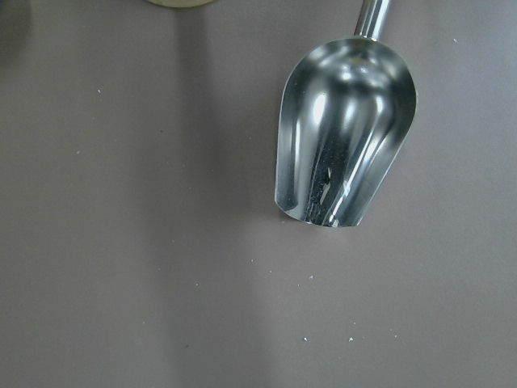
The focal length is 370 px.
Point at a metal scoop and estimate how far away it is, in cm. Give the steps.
Location: (349, 101)
Edges: (292, 216), (379, 43)
Apparent span = √((379 − 292)² + (216 − 43)²) = 194 px
Real span ≈ 14.5 cm
Distance = focal length × real span ÷ apparent span = 370 × 14.5 ÷ 194 = 27.7 cm
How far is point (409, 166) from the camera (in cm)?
31.3
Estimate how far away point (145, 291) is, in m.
0.338
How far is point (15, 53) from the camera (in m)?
0.332
